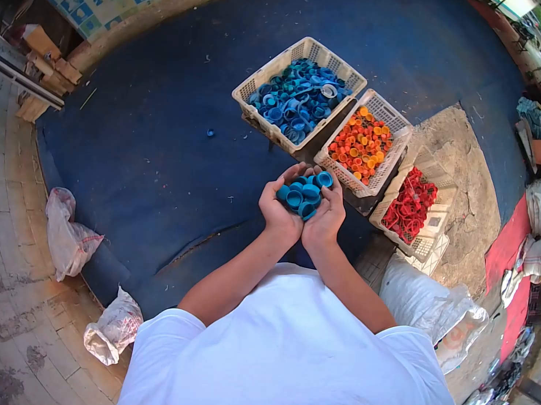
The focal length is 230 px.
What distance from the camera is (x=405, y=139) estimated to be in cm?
85.4

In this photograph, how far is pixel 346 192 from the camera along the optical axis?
970 mm

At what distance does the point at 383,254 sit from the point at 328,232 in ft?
3.388

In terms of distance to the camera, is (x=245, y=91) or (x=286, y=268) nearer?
(x=286, y=268)

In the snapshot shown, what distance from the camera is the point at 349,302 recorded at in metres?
0.353

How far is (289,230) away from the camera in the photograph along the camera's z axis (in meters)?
0.399

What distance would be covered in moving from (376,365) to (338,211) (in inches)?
9.90

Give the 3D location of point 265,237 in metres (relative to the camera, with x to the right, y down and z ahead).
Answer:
(-0.009, 0.063, 0.398)

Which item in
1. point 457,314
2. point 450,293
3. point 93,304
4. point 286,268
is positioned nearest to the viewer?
point 286,268

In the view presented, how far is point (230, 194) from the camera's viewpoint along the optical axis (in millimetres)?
1407

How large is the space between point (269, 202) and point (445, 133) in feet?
6.727

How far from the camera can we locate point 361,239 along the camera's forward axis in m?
1.433

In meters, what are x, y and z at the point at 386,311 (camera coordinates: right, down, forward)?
(0.220, 0.209, 0.352)

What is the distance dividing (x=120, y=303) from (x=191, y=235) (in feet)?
2.801

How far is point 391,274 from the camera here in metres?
1.013

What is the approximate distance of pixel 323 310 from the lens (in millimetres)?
298

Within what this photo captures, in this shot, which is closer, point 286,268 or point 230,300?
point 230,300

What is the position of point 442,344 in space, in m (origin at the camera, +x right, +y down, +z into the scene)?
(0.843, 0.693, 0.686)

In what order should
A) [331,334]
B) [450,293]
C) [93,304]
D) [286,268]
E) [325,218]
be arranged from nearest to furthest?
[331,334]
[325,218]
[286,268]
[450,293]
[93,304]

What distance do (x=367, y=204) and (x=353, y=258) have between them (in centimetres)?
69.5

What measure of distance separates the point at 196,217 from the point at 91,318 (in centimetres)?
139.7

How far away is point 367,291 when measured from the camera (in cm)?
36.2

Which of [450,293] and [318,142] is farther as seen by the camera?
[318,142]
